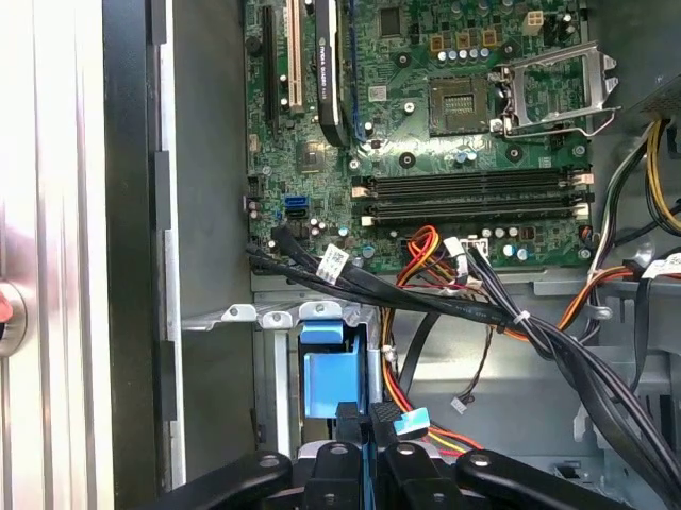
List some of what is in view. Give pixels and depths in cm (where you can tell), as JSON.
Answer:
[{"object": "motherboard", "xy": [426, 128], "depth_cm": 30.6}, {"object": "black wire connector", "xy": [464, 400]}]

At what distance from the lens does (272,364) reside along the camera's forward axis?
330mm

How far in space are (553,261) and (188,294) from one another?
9.49 inches

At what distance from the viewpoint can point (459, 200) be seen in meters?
0.297

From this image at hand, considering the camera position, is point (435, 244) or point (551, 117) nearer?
point (435, 244)

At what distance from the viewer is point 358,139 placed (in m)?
0.300

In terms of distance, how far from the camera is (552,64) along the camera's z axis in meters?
0.288

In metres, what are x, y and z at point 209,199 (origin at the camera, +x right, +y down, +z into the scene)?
(-0.072, -0.034, 0.235)

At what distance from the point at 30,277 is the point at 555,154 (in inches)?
17.14

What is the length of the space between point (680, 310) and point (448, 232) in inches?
5.35

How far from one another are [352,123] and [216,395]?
0.649 feet

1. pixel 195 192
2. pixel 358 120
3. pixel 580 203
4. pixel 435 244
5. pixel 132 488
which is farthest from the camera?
pixel 358 120

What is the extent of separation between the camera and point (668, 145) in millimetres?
292

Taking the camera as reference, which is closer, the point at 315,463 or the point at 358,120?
the point at 315,463

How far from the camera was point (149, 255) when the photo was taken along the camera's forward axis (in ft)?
0.534

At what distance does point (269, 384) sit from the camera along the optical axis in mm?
330

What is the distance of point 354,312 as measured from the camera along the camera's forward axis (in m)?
0.183

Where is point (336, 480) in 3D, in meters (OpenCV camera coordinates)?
(0.000, 0.051, 0.096)
